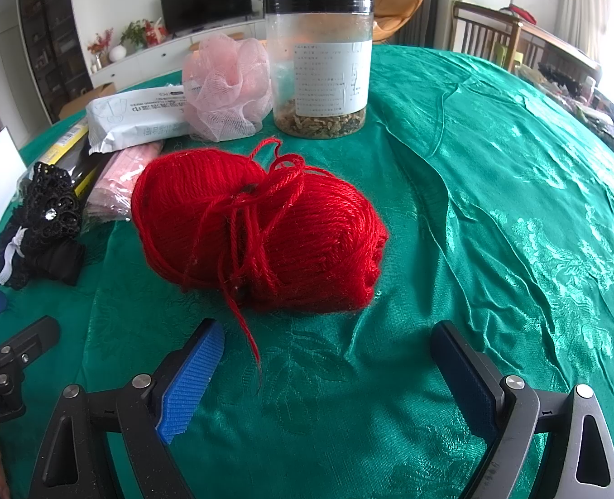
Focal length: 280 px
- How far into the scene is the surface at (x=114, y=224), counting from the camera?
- 6.7 inches
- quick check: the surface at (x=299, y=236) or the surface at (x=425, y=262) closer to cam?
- The surface at (x=299, y=236)
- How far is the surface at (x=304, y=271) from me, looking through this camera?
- 3.5 inches
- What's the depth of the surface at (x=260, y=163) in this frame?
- 7.9 inches
